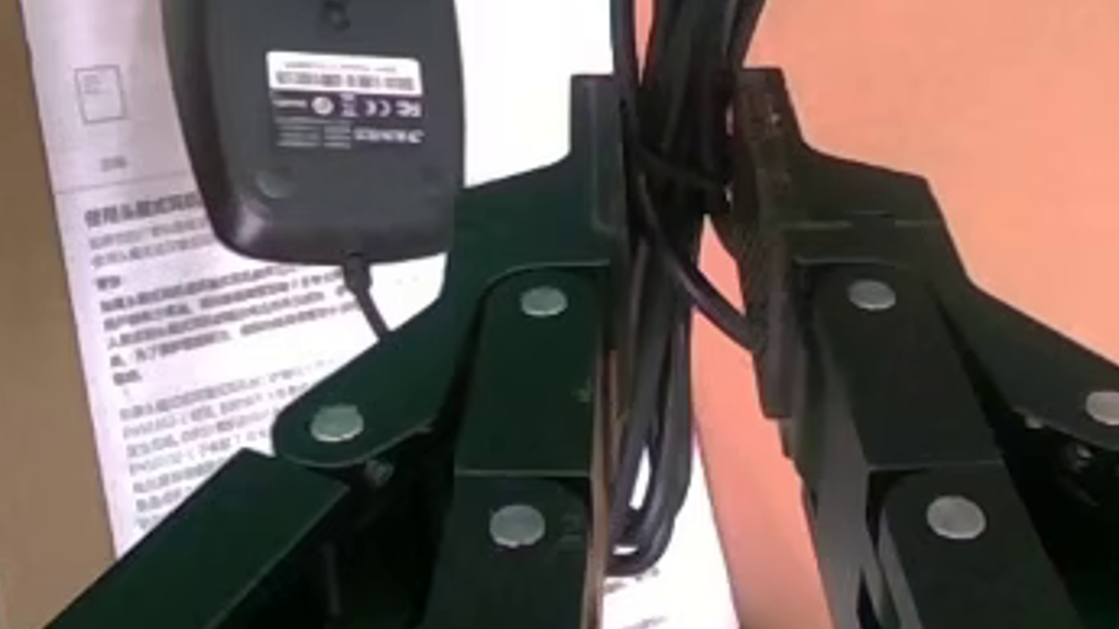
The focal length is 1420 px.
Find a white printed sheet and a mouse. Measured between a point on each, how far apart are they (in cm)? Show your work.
White printed sheet: at (134, 286), depth ~ 29.2 cm
Mouse: at (316, 34), depth ~ 28.1 cm
Offset across the image ~ 6.5 cm
Depth offset = 29.2 - 28.1 = 1.1 cm
Distance = sqrt(offset across the image**2 + depth offset**2) = sqrt(6.5**2 + 1.1**2) = 6.6 cm
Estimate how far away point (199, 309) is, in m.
0.299
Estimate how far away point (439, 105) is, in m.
0.294
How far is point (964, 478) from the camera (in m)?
0.092
